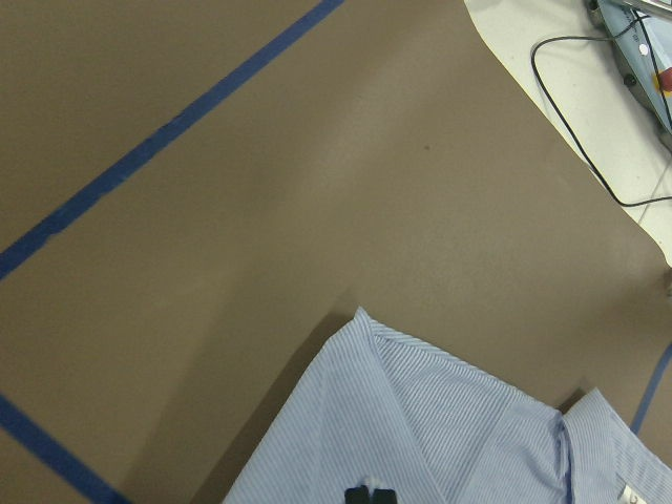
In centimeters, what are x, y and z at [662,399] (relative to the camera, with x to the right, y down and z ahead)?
(27.5, 12.2, 41.1)

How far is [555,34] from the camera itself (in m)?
0.60

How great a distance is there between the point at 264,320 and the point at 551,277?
0.23 m

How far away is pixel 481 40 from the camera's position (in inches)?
15.71

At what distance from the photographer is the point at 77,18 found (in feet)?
0.89

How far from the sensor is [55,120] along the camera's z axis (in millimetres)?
257

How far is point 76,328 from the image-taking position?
0.799 ft

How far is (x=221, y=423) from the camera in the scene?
264mm

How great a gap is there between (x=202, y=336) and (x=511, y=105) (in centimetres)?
30.4

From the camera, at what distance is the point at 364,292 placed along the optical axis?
31.3 centimetres

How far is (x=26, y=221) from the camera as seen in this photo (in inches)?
9.58

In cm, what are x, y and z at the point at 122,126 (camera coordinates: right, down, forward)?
(-11.9, -7.1, 27.1)

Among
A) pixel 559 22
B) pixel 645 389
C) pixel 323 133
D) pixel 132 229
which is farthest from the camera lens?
pixel 559 22

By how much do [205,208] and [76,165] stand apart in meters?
0.07

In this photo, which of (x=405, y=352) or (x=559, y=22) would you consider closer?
(x=405, y=352)

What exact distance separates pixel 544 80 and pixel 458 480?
47.4 cm

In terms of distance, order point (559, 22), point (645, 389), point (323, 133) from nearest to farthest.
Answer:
1. point (323, 133)
2. point (645, 389)
3. point (559, 22)

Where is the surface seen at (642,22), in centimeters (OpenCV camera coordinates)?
(39.2, -29.8, 62.2)

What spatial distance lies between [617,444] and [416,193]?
25.4cm

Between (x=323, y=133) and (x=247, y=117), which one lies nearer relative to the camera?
(x=247, y=117)

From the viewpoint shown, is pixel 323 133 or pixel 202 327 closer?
pixel 202 327

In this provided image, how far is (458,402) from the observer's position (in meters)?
0.33

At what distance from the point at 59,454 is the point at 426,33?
1.191ft
